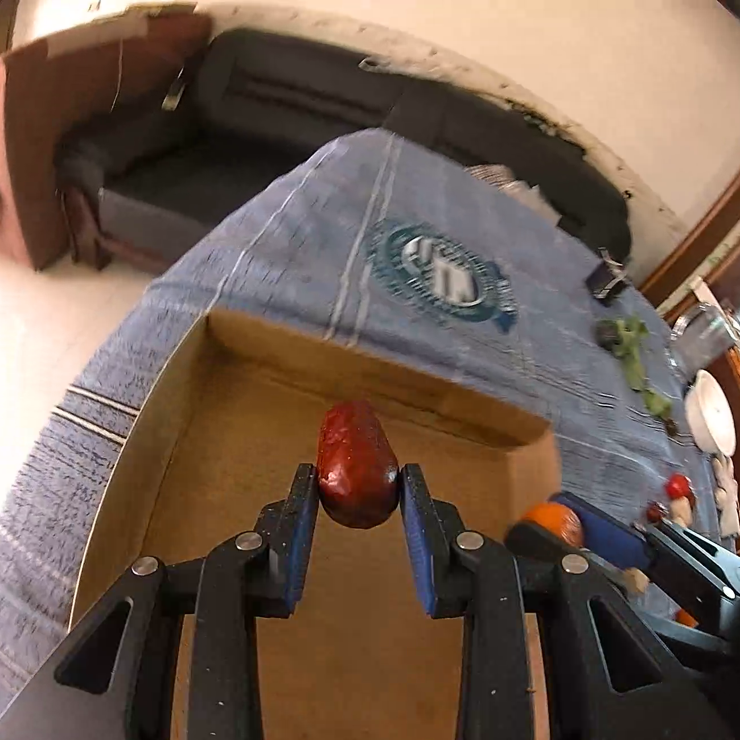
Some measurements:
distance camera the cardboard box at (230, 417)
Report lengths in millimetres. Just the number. 161
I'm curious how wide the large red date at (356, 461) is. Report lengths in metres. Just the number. 0.027
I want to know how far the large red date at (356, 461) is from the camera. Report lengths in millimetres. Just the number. 111
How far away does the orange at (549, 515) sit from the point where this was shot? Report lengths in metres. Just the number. 0.127
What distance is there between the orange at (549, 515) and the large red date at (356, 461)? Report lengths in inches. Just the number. 3.5
